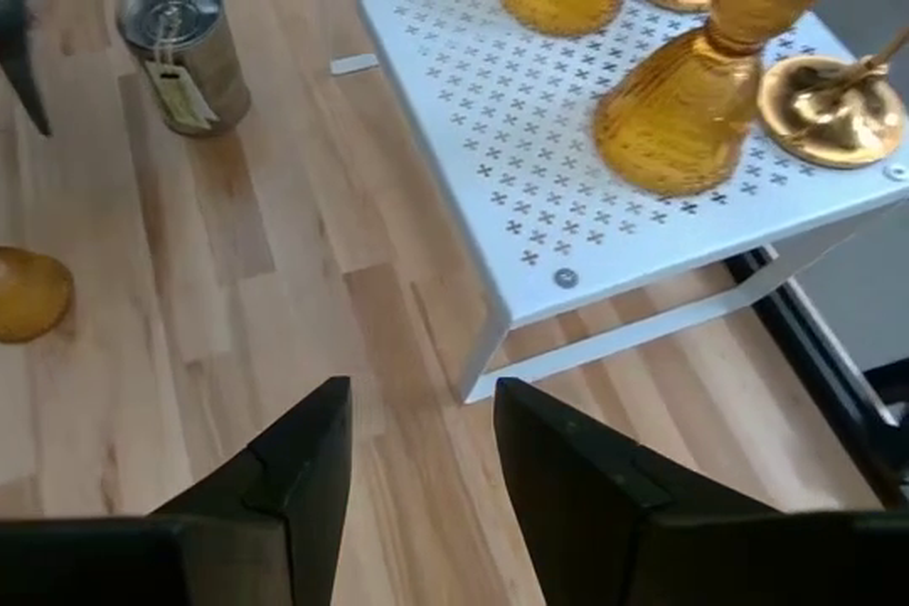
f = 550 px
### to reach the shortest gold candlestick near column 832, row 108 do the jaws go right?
Yep

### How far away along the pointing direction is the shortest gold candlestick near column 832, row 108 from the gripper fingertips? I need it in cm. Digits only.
17.1

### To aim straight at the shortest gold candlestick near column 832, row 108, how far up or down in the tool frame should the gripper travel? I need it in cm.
5.3 up

